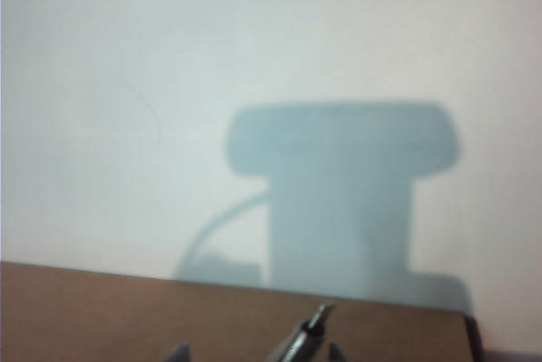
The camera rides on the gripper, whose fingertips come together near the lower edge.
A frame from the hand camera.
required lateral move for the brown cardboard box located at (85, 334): Left
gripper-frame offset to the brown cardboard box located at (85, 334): 0.068 m left, 0.038 m down, 0.041 m forward
